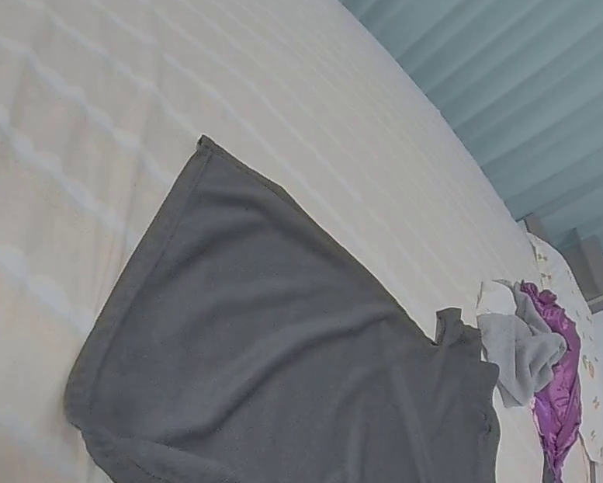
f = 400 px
Question: Is the spot at (233, 182) or is the spot at (344, 197) the farther one from the camera?
a: the spot at (344, 197) b: the spot at (233, 182)
Answer: a

Question: Does the spot at (427, 20) or the spot at (103, 106) sit farther from the camera?
a: the spot at (427, 20) b: the spot at (103, 106)
Answer: a

Question: the depth at the spot at (22, 224)?
a: 139 mm b: 216 mm
Answer: b

Question: Check if the spot at (407, 200) is closer to camera than the spot at (224, 272).
a: Yes b: No
Answer: b

Question: distance the spot at (344, 197) and the spot at (103, 106)
a: 327 mm b: 476 mm
Answer: a

